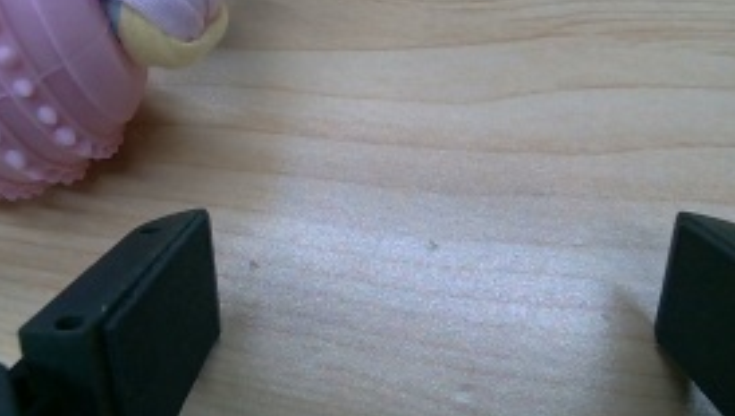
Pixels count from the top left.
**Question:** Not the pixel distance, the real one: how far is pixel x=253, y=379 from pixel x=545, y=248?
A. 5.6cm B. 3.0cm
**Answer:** A. 5.6cm

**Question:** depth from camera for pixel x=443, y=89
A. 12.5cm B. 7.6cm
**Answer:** A. 12.5cm

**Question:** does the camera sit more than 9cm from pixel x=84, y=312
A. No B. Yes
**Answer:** A. No

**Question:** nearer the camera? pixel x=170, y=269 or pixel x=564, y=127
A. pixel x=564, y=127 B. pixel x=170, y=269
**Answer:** B. pixel x=170, y=269

